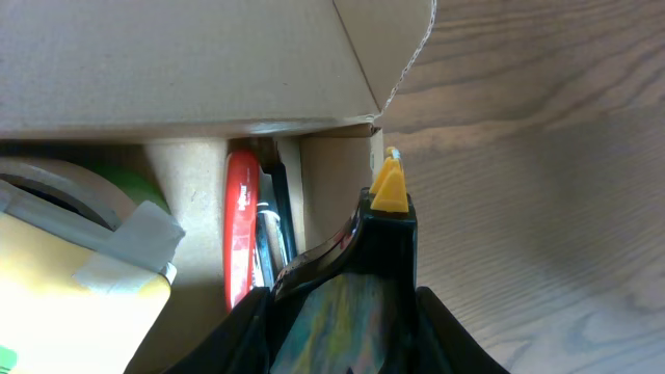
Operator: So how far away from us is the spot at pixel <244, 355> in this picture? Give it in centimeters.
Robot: 6.7 centimeters
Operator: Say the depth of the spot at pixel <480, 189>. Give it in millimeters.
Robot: 253 millimeters
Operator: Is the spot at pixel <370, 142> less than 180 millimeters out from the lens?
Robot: Yes
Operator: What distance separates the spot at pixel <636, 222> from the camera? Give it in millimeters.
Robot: 319 millimeters
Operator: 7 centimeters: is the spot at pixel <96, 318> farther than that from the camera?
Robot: Yes
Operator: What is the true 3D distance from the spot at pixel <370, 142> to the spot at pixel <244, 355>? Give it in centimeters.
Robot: 7.8 centimeters
